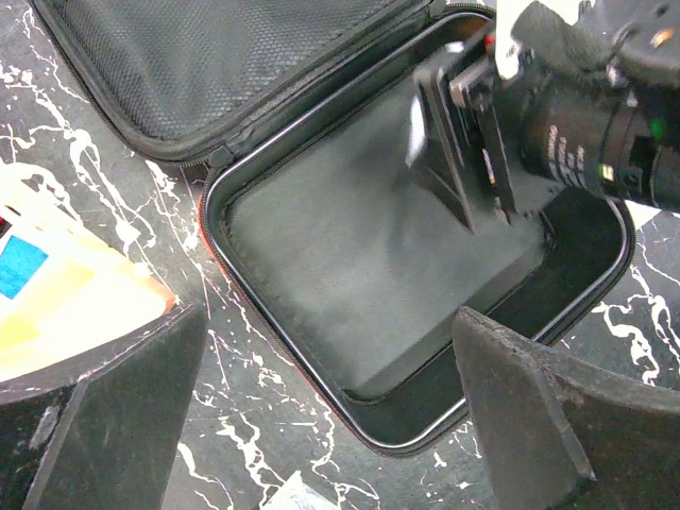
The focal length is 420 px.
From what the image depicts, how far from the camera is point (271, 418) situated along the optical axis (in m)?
0.34

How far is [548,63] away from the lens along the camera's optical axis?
0.17 m

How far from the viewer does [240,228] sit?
33.0 cm

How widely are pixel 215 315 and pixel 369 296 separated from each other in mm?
126

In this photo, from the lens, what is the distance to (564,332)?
0.29 m

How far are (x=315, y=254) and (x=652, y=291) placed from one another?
334mm

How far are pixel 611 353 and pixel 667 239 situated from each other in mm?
125

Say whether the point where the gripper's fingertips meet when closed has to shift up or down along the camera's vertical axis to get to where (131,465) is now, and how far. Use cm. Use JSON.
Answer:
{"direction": "down", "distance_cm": 2.9}

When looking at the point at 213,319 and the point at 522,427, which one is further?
the point at 213,319

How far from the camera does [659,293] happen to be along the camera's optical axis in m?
0.40

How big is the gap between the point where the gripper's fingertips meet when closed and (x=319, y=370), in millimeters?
135

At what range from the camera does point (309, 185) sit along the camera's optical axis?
0.34 metres

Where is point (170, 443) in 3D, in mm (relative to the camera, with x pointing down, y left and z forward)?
(52, 46, 117)

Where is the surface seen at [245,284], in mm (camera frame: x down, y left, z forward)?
(16, 53, 256)

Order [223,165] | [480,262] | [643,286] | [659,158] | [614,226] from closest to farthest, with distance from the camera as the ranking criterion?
[659,158]
[223,165]
[614,226]
[480,262]
[643,286]

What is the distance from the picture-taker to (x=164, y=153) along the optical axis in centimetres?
23.8

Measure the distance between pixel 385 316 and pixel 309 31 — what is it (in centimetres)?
21.9

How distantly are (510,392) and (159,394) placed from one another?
89 mm

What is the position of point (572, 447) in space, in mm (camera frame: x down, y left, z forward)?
(34, -42, 73)

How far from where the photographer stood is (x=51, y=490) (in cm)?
7.1

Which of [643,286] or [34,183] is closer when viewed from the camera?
[34,183]

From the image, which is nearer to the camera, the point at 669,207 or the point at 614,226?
the point at 669,207

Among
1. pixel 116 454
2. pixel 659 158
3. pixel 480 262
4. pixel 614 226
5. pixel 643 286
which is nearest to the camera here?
pixel 116 454

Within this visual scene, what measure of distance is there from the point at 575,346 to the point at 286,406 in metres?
0.27

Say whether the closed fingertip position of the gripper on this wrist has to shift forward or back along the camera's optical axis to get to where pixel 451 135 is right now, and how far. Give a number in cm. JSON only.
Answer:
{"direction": "forward", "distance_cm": 4.3}

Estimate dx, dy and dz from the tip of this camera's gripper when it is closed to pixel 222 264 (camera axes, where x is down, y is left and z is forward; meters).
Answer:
(-0.015, 0.064, 0.101)

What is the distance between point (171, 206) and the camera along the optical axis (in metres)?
0.33
